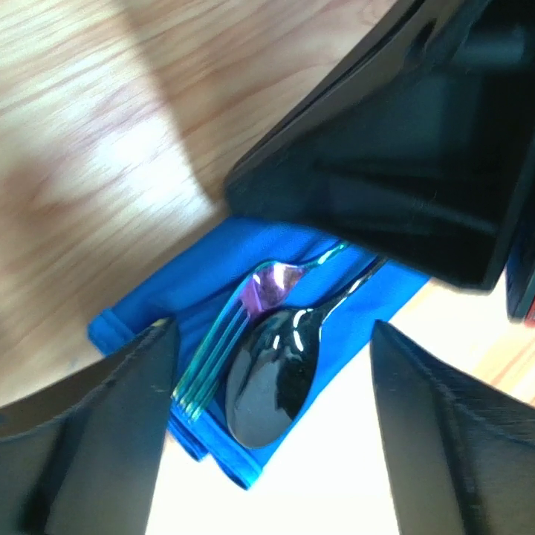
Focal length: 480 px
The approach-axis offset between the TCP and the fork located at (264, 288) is 1.8 centimetres.
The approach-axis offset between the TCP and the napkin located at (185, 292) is 1.1 centimetres.
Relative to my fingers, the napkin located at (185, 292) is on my left.
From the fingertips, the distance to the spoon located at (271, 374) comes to 1.8 centimetres.
